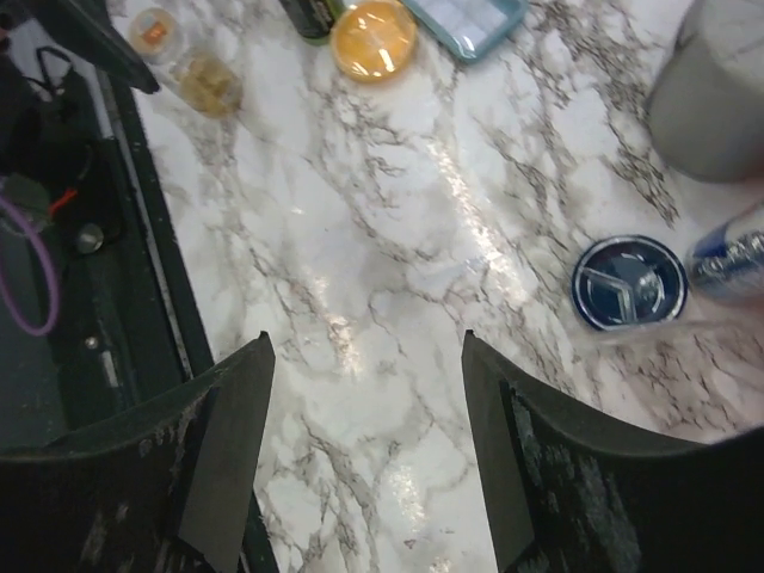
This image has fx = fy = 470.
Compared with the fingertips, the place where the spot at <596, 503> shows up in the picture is lower.
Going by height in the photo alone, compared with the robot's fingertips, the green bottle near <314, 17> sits higher.
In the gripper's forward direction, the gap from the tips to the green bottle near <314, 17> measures 35 cm.
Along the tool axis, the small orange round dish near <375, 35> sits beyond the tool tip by 35 cm.
